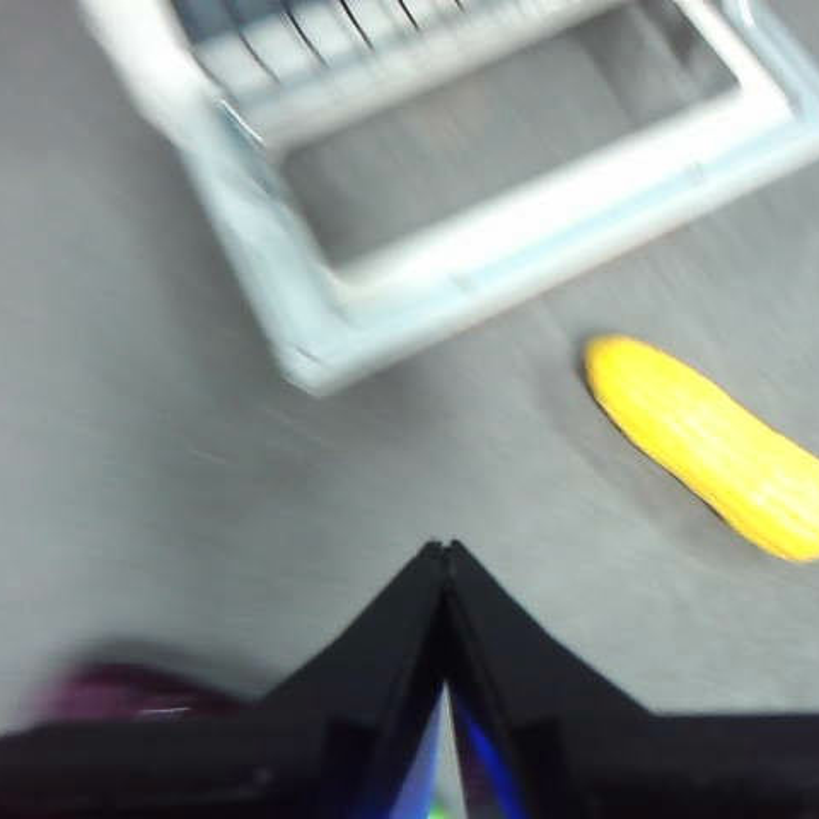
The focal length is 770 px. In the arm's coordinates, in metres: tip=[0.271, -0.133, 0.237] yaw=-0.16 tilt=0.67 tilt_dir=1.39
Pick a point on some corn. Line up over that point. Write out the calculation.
Corn: pixel (720, 447)
Where the gripper would land: (437, 637)
Gap right in the image ~ 0.120 m
Gap up in the image ~ 0.075 m
Image right, in the arm's axes = (cos(yaw), sin(yaw)) = (cos(-0.16), sin(-0.16)) = (0.987, -0.159)
Image up, in the arm's axes = (-sin(yaw), cos(yaw)) = (0.159, 0.987)
Move = gap right * image right + gap up * image up = 0.120 * (0.987, -0.159) + 0.075 * (0.159, 0.987) = (0.130, 0.055) m
Goal = tip + move = (0.271, -0.133) + (0.130, 0.055) = (0.401, -0.078) m
Distance to move = sqrt(0.130**2 + 0.055**2) = 0.141 m
Lined up already (within 0.02 m)? 0.141 >= 0.02, so no
